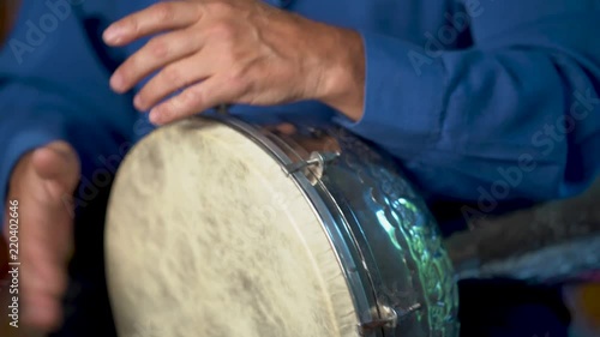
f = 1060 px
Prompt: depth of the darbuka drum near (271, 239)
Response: Approximately 804 mm.

